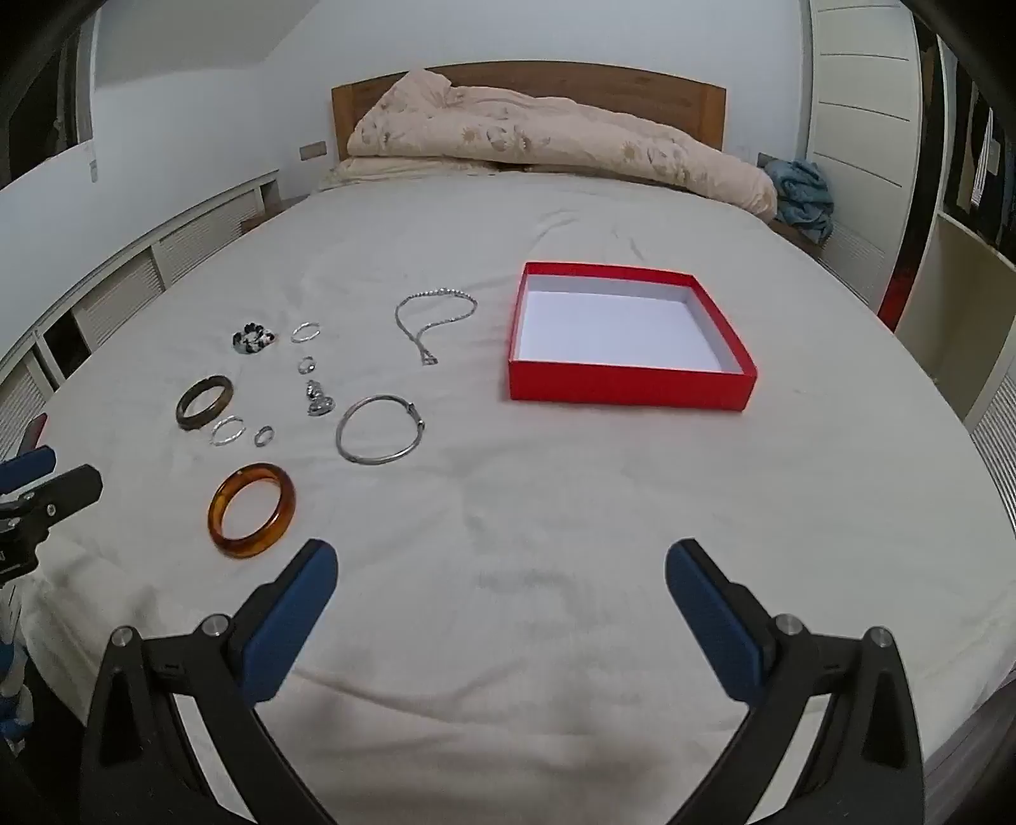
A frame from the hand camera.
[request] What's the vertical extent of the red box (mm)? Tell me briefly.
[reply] I'd say 38 mm.
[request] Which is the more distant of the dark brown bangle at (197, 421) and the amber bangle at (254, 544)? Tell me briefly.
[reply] The dark brown bangle is further.
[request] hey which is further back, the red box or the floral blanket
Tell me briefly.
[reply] The floral blanket is further away.
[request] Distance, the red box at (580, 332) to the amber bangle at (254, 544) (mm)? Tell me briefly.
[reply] I get 334 mm.
